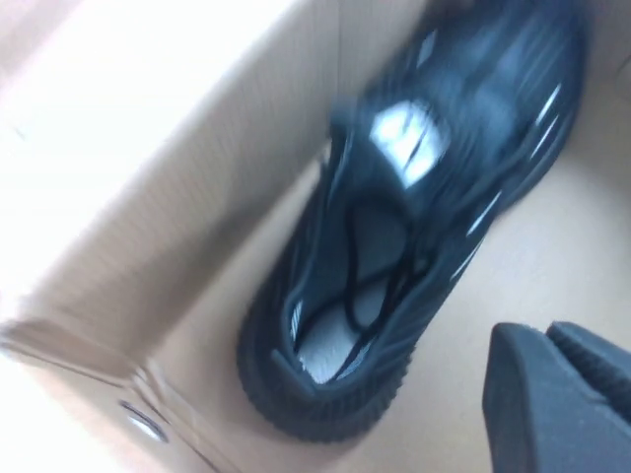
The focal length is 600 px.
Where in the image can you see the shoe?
(414, 226)

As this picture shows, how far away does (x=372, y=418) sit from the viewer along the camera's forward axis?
314 millimetres

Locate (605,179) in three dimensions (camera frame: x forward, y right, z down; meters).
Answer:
(0.353, 0.172, -0.041)

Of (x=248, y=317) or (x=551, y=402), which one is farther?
(x=248, y=317)

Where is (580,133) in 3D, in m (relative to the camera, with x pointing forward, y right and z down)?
(0.361, 0.160, -0.069)

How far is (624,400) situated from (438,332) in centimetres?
24.8

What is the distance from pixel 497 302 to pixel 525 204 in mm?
61

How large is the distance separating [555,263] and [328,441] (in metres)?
0.160

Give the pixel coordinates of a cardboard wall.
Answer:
(197, 218)

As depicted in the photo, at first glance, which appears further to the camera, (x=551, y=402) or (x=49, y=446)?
(x=49, y=446)

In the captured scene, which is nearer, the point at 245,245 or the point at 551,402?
the point at 551,402

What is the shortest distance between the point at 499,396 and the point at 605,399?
0.023 meters

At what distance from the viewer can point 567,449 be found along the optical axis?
0.228ft

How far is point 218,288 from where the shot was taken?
0.338m

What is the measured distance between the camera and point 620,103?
0.362 meters

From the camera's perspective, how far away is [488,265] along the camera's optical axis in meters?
0.337

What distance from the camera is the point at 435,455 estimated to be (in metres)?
0.313

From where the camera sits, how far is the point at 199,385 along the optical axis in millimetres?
321

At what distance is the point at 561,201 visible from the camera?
348mm
